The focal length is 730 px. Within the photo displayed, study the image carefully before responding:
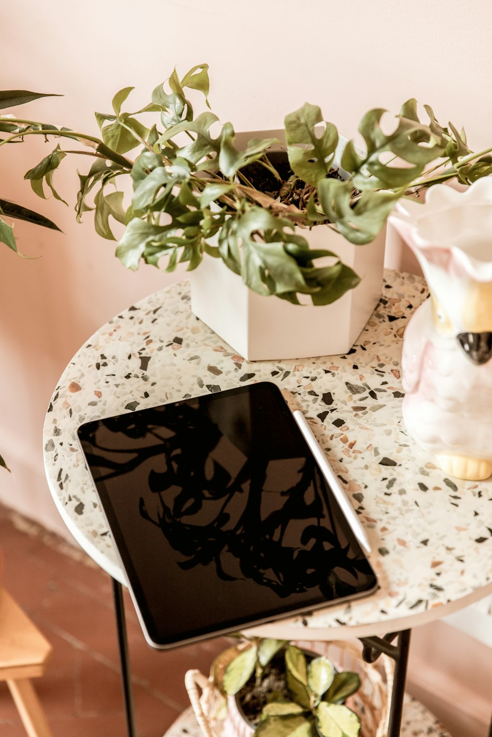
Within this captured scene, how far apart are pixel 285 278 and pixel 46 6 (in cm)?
79

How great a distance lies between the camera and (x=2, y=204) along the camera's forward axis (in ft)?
3.08

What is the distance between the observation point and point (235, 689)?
3.27 ft

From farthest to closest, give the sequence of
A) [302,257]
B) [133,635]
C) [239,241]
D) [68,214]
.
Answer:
[133,635], [68,214], [239,241], [302,257]

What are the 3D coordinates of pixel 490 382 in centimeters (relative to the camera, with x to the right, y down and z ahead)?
(19, 1, 56)

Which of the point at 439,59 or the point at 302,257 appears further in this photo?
the point at 439,59

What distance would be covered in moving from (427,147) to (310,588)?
0.34 meters

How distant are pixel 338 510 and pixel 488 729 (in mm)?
857

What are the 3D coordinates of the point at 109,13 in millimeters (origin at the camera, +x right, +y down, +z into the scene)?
(-187, -487, 1006)

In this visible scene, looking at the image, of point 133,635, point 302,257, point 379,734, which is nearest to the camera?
point 302,257

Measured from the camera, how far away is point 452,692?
4.11ft

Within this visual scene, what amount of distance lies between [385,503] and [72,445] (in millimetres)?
287

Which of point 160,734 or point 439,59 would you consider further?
point 160,734

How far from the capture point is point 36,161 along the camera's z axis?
121cm

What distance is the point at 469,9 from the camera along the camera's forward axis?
2.42 feet

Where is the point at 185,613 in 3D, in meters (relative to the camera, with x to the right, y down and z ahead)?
(-0.04, 0.18, 0.53)

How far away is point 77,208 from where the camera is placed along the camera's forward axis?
70 centimetres

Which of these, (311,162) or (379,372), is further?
(379,372)

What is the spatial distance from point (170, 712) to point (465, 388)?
1.05 metres

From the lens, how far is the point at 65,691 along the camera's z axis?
1391 millimetres

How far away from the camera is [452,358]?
0.56 m

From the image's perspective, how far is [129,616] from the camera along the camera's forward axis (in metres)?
1.53

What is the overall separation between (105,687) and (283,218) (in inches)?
44.5
